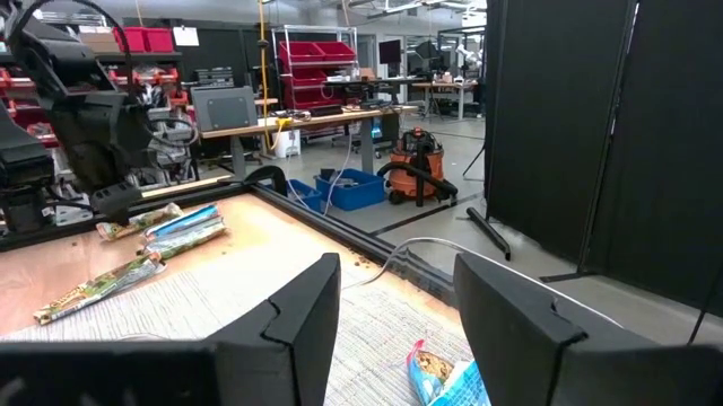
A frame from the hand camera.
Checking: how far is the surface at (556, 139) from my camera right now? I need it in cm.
It's about 193.9 cm away.
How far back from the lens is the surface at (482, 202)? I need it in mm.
The depth is 2958 mm.
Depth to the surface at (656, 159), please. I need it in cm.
The camera is 152.1 cm from the surface at (656, 159).
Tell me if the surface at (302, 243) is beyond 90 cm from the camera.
Nope.
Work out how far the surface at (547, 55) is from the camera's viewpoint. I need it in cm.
Somewhere near 190.5 cm.
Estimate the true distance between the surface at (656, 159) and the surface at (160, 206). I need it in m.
~1.828 m
